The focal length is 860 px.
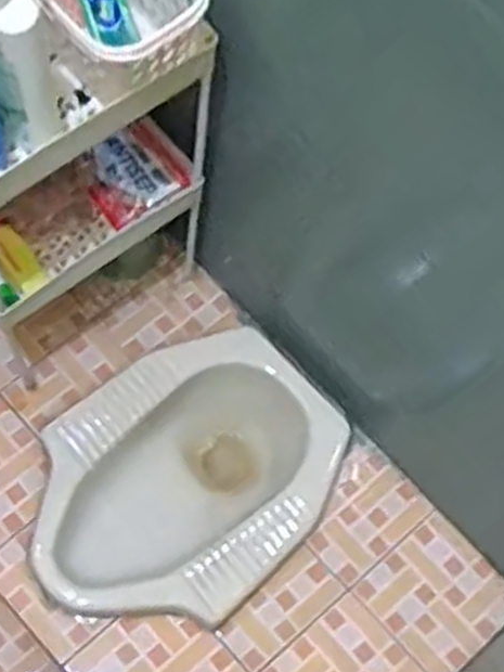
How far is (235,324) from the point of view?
1.474 m

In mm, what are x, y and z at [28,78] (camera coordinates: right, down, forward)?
(-229, -258, 915)

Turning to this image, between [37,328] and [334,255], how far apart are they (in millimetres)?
510

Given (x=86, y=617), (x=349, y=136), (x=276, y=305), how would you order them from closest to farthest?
1. (x=86, y=617)
2. (x=349, y=136)
3. (x=276, y=305)

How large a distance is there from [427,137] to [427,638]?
757 millimetres

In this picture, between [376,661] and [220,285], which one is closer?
[376,661]

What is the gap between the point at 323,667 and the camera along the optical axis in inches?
49.00

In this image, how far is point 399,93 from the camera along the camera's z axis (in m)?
1.336

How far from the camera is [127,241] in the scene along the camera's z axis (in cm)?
122.8

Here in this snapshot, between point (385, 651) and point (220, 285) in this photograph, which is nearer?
point (385, 651)

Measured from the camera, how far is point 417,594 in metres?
1.310

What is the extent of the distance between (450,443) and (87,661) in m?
0.742

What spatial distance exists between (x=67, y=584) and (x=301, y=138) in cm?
76.6

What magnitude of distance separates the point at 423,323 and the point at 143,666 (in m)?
0.742

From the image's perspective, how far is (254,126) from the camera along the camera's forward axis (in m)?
1.362

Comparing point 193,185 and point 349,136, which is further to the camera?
point 349,136

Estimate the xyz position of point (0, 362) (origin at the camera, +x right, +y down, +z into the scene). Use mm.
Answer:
(-420, 44, 1416)

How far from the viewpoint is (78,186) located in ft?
3.983

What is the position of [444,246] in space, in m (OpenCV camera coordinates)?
(0.309, -0.138, 1.465)

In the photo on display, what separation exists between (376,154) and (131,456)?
23.37 inches

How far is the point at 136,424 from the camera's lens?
133.4cm

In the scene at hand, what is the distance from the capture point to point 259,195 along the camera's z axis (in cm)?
142.9

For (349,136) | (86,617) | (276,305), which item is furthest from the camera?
(276,305)
